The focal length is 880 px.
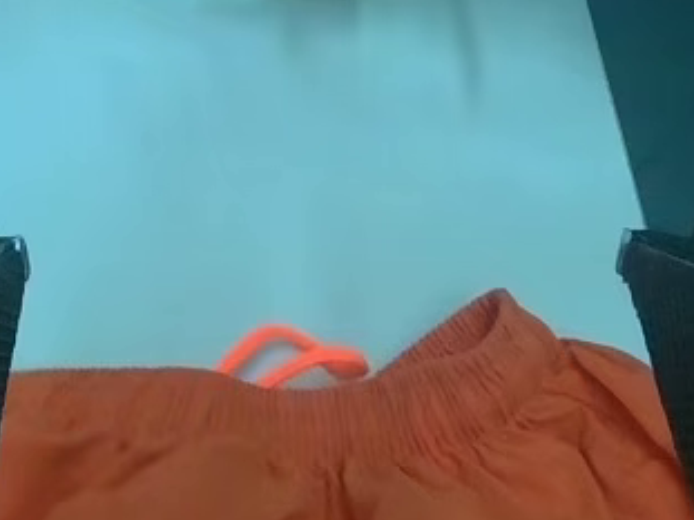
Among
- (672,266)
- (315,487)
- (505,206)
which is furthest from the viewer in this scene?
(505,206)

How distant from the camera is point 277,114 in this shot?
15.35 inches

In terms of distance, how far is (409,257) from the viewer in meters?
0.334

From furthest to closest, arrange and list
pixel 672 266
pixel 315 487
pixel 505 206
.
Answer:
1. pixel 505 206
2. pixel 315 487
3. pixel 672 266

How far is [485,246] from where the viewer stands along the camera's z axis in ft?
1.107

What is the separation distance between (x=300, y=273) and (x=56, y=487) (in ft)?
0.394

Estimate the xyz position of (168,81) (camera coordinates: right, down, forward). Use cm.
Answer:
(-8.4, -8.5, 40.6)

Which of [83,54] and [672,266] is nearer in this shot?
[672,266]

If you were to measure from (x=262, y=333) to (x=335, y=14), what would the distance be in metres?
0.206

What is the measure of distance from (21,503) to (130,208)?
141 mm

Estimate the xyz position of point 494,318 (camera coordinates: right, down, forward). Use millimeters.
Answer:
(47, 18, 292)

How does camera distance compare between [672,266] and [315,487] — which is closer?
[672,266]

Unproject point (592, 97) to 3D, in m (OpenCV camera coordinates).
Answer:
(0.108, -0.073, 0.396)

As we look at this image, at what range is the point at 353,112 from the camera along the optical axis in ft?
1.281

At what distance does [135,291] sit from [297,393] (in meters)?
0.082

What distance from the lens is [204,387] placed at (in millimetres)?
276

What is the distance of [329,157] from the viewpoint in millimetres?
371

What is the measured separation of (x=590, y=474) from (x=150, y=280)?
164mm

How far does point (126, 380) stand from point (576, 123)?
0.223 m

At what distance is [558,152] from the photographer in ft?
1.220

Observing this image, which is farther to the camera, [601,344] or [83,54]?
[83,54]

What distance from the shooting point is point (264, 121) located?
1.267ft

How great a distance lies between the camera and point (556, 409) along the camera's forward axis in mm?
274
